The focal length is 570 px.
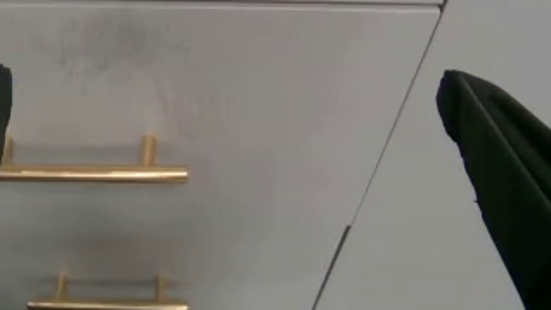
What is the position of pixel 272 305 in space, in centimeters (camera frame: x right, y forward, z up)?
(-0.7, 70.5, -17.7)

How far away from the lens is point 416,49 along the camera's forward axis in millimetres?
352

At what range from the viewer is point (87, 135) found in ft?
1.259

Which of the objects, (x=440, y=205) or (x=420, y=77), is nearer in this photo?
(x=420, y=77)

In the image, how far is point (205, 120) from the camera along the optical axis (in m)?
0.386

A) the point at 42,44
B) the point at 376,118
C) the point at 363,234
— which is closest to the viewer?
the point at 42,44

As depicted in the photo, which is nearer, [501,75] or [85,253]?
[501,75]

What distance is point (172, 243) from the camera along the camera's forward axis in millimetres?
534

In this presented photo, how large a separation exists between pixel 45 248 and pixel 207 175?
192 millimetres

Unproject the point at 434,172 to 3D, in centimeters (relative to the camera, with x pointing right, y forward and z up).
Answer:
(12.3, 47.9, -1.2)

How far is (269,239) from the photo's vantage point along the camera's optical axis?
0.553 meters

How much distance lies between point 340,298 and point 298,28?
1.483 ft

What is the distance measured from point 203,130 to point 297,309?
1.291ft

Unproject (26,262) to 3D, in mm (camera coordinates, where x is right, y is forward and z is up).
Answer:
(-244, 541, -106)

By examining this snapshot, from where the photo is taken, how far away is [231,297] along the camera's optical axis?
66.4 cm

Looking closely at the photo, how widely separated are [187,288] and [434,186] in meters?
0.289

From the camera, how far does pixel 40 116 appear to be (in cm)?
35.9

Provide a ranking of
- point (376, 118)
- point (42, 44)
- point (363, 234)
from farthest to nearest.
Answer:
point (363, 234)
point (376, 118)
point (42, 44)

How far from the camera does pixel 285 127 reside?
0.404 metres

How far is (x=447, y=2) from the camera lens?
32.6cm

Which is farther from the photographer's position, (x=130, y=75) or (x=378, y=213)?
(x=378, y=213)

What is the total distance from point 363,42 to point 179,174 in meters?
0.154

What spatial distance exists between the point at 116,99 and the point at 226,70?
2.90 inches
